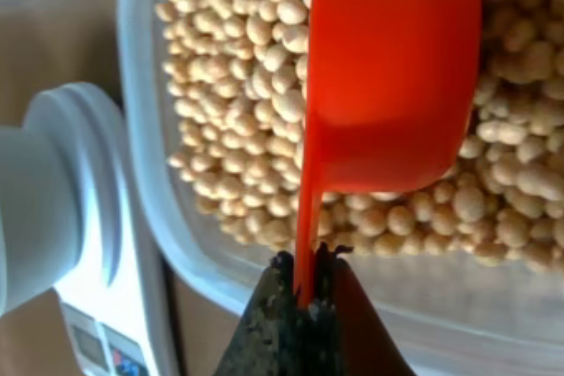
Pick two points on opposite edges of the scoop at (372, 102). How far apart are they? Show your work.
Real size ≈ 3.0 cm
Edge pixels: (307, 98), (469, 108)
Size in pixels = √((469 - 307)² + (108 - 98)²) = 162 px
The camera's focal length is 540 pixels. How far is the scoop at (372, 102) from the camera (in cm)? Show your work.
Distance from the camera = focal length × real size / size in pixels = 540 × 3.0 / 162 = 10.0 cm
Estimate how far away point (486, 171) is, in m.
0.121
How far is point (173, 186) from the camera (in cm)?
16.9
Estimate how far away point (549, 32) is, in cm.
10.2
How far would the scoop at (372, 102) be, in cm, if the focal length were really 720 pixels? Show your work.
Distance from the camera = focal length × real size / size in pixels = 720 × 3.0 / 162 = 13.3 cm
